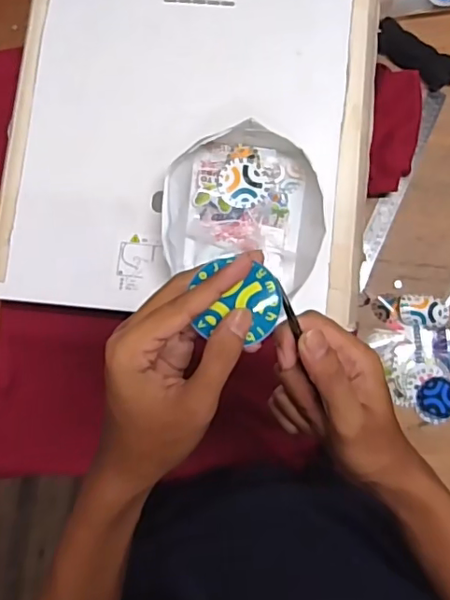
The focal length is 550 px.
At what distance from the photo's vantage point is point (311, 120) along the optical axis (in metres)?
0.592

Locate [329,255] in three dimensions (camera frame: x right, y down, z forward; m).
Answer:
(0.111, -0.050, 0.583)

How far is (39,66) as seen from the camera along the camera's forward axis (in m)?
0.615

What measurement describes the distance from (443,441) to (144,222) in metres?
0.467

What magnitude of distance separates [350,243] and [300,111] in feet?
0.515

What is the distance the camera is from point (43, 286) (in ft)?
1.998

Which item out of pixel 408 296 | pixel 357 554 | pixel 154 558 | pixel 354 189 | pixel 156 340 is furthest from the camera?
pixel 408 296

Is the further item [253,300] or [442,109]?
[442,109]

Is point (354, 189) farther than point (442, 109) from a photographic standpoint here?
No

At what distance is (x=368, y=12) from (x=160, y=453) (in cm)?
52.9

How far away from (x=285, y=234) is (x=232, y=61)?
210 millimetres

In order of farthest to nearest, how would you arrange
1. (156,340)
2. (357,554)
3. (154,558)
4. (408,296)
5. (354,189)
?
(408,296) → (354,189) → (154,558) → (357,554) → (156,340)

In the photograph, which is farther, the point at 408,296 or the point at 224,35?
the point at 408,296

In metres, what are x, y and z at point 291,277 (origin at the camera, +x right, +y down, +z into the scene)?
(0.071, -0.026, 0.583)

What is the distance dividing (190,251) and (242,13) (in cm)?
28.4

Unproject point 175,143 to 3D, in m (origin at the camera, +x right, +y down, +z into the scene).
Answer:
(-0.055, -0.178, 0.607)

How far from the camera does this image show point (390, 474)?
0.371 metres

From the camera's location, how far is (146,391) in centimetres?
33.6

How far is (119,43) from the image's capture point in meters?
0.614

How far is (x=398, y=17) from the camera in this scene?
758 mm

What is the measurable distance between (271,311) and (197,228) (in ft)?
0.807

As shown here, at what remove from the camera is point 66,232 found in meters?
0.606

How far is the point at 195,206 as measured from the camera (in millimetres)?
580
